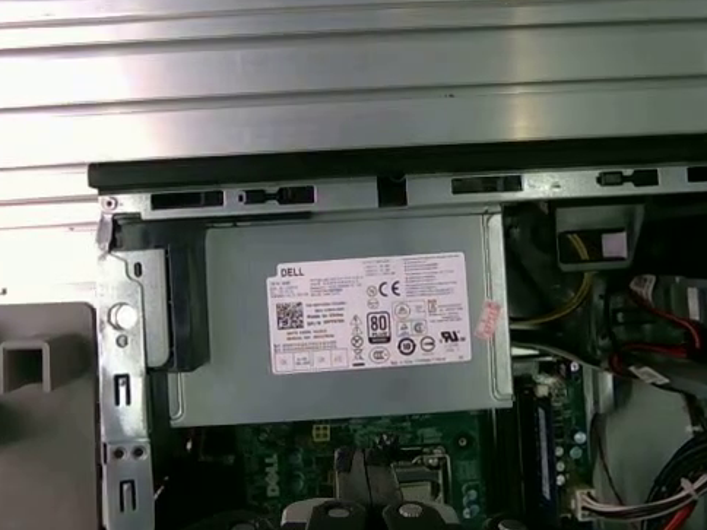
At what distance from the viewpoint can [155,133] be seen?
372mm

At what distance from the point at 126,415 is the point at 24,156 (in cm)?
24.3

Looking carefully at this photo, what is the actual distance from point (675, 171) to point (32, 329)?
36.5 centimetres

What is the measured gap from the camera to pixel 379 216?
0.737ft

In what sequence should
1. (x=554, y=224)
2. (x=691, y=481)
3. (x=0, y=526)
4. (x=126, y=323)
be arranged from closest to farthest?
(x=126, y=323)
(x=554, y=224)
(x=691, y=481)
(x=0, y=526)

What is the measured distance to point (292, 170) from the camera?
0.21m

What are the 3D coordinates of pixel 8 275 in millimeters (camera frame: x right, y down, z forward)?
(-226, 7, 367)

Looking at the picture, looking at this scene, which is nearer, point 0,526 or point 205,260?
point 205,260

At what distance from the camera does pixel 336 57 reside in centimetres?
38.0

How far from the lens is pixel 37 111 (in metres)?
0.37

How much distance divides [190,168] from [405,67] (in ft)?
0.72

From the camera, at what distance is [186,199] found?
0.21 m

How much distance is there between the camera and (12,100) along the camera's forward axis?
366 millimetres

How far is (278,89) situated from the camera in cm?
37.7

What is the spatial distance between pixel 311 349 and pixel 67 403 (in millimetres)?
225

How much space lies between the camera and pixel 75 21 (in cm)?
36.8

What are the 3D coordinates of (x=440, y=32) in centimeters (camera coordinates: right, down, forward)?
(5.8, -15.6, 38.5)

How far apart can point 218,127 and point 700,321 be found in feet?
0.99

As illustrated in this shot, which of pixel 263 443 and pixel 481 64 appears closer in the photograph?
pixel 263 443

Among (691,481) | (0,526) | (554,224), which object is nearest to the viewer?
(554,224)

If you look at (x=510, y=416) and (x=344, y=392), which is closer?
(x=344, y=392)

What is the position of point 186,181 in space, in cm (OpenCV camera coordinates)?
(-6.1, -3.1, 20.9)

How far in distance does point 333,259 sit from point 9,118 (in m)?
0.28
